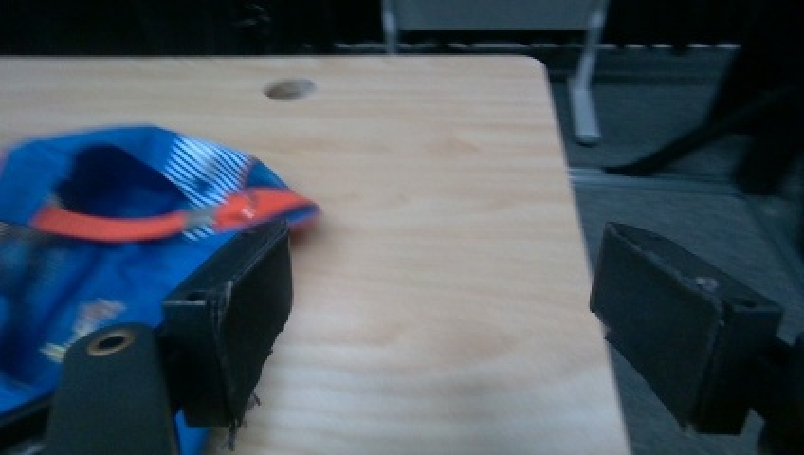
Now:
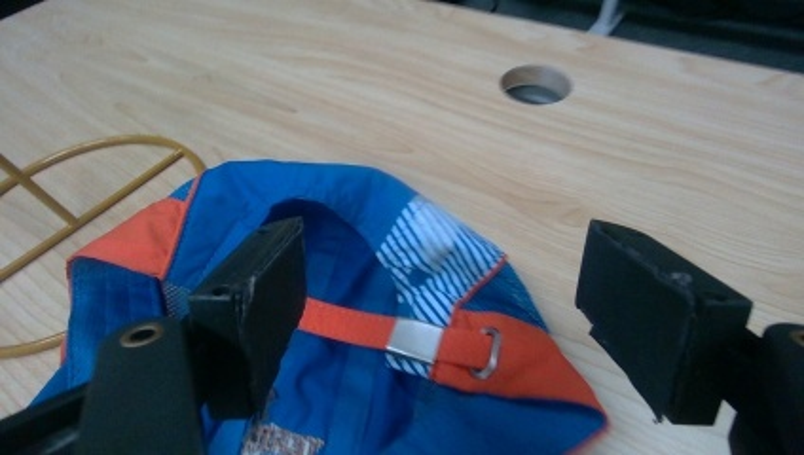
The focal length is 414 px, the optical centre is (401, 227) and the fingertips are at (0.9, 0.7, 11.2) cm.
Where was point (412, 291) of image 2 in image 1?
[199, 197]
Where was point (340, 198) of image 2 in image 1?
[127, 144]
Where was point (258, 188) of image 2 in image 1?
[60, 148]
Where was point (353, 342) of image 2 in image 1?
[160, 235]
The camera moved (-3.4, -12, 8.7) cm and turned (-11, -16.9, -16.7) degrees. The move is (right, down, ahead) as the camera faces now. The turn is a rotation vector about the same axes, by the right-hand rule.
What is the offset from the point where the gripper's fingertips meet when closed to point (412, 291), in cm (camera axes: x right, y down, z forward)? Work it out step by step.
Match in image 1: (199, 197)
Lens distortion: small
Corrected for the turn = (199, 197) rotated by (11, 16.9, 16.7) degrees = (355, 84)
Parallax in y = 84 - 291 = -207 px
Pixels from centre = 84 - 227 = -143 px
Depth = (focal length * move down - pixels from centre * move ahead) / parallax = (414 * (-12) - (-143) * 8.7) / (-207) = (-4968 - (-1244.1)) / (-207) = -3723.9 / (-207) = 18.0 cm
Right of the camera = (x - centre x) * depth / focal length = (412 - 401) * 18.0 / 414 = 0.5 cm
Down from the camera = (y - centre y) * depth / focal length = (291 - 227) * 18.0 / 414 = 2.8 cm
Offset = (right, down, depth) - fingertips = (0.5, 2.8, 18.0) - (0.9, 0.7, 11.2) = (-0.4, 2.1, 6.8) cm
Would closing now pinch that exact spot? no
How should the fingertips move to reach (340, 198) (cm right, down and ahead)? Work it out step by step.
Match in image 1: (127, 144)
Lens distortion: small
Corrected for the turn = (127, 144) rotated by (11, 16.9, 16.7) degrees = (307, 18)
Parallax in y = 18 - 198 = -180 px
Pixels from centre = 18 - 227 = -209 px
Depth = (focal length * move down - pixels from centre * move ahead) / parallax = (414 * (-12) - (-209) * 8.7) / (-180) = (-4968 - (-1818.3)) / (-180) = -3149.7 / (-180) = 17.5 cm
Right of the camera = (x - centre x) * depth / focal length = (340 - 401) * 17.5 / 414 = -2.6 cm
Down from the camera = (y - centre y) * depth / focal length = (198 - 227) * 17.5 / 414 = -1.2 cm
Offset = (right, down, depth) - fingertips = (-2.6, -1.2, 17.5) - (0.9, 0.7, 11.2) = (-3.5, -1.9, 6.3) cm
Would closing now pinch that exact spot? no
